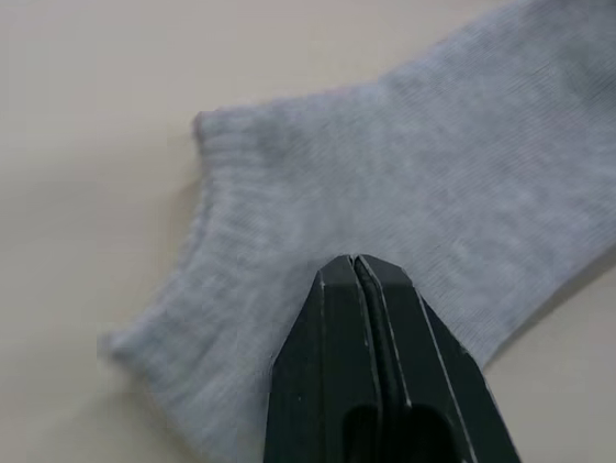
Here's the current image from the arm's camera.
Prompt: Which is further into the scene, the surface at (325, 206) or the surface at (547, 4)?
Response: The surface at (547, 4)

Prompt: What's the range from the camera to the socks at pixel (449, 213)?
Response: 10.4 cm

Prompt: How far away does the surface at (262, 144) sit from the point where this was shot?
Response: 9.8 cm

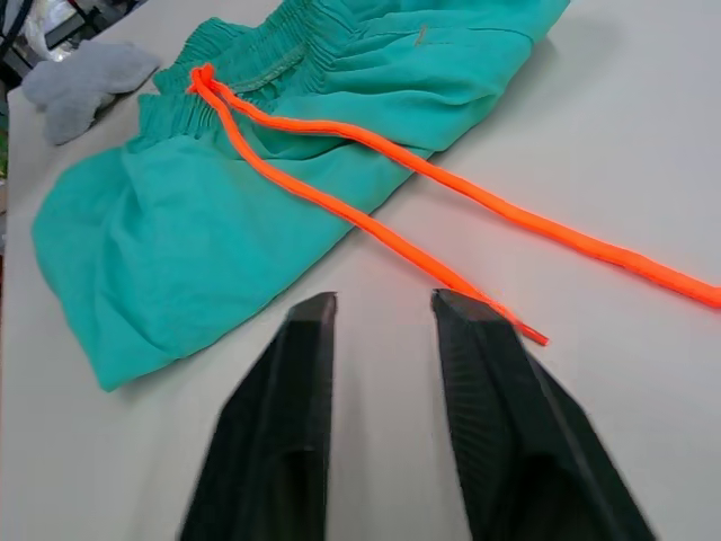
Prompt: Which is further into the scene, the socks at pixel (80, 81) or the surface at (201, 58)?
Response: The socks at pixel (80, 81)

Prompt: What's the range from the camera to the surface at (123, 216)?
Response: 20.2 cm

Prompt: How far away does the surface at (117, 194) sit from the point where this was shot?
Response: 22.7 cm

